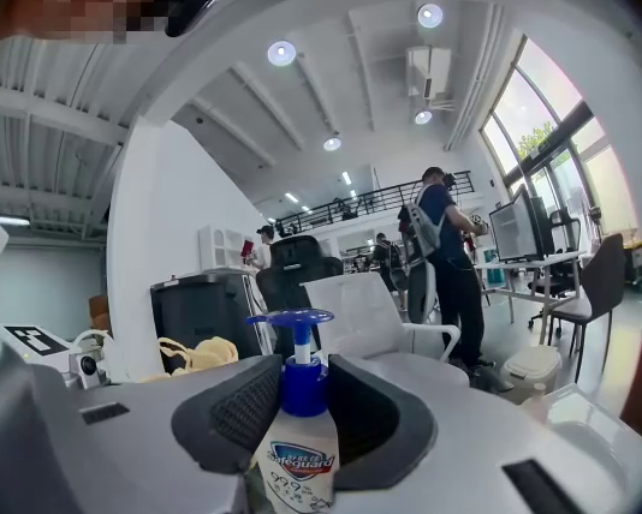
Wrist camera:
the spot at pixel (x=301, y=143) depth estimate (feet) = 17.9
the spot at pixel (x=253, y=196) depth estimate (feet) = 22.0
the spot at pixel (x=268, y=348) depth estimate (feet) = 4.0
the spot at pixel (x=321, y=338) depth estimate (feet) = 2.4
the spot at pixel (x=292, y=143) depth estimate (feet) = 17.8
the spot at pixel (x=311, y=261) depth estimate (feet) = 3.2
